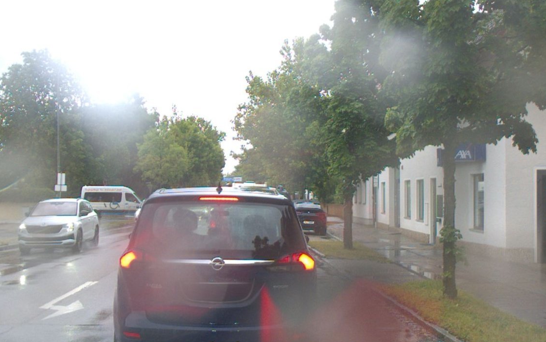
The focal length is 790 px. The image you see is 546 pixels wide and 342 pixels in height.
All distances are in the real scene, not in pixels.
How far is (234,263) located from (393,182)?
34.9 m

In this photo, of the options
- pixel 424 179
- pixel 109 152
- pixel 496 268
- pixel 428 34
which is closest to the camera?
pixel 428 34

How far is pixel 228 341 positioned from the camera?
241 inches

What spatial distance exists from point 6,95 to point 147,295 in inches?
2049

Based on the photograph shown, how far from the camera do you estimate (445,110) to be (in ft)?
36.9

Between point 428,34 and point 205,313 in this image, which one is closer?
point 205,313

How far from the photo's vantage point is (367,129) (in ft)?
82.6

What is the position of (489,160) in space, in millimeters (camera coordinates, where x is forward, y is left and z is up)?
(22062, -6054, 292)

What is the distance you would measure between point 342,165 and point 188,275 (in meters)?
17.4

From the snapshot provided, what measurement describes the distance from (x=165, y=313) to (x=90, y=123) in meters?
49.5

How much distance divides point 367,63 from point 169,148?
149ft

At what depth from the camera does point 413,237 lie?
33.3 meters

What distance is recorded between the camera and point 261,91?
5038 centimetres

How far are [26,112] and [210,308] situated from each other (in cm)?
4815

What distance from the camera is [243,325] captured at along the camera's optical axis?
6163 mm

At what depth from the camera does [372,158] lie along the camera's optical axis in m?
23.6

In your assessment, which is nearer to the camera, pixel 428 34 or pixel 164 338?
pixel 164 338

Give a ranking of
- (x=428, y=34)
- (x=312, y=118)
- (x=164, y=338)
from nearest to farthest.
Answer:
1. (x=164, y=338)
2. (x=428, y=34)
3. (x=312, y=118)

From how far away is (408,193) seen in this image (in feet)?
117

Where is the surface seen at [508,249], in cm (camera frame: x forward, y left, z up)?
(2037, -610, -195)

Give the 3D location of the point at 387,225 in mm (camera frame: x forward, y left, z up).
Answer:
(41225, -6008, -2710)

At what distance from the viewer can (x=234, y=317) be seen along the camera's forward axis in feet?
20.1
